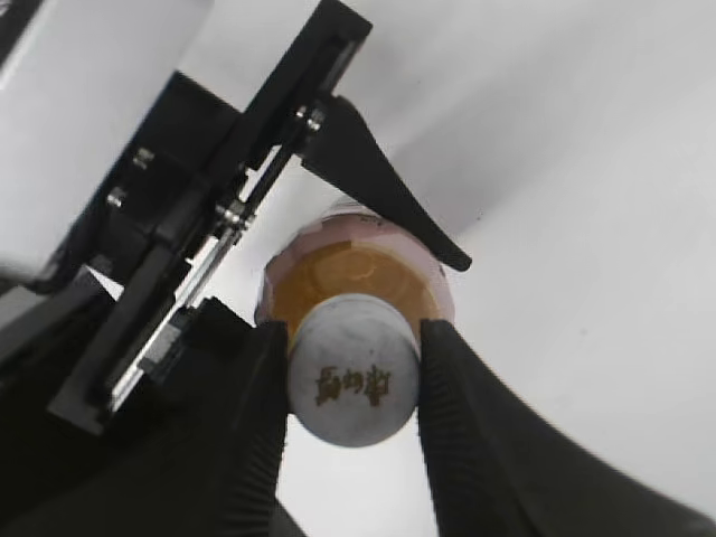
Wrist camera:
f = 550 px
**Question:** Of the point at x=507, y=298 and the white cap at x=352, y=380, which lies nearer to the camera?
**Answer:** the white cap at x=352, y=380

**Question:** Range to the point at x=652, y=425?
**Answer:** 336 millimetres

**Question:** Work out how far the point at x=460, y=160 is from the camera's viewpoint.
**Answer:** 321 millimetres

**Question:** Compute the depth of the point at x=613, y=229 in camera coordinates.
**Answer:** 321 millimetres

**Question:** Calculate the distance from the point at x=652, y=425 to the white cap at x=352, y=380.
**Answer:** 296 millimetres

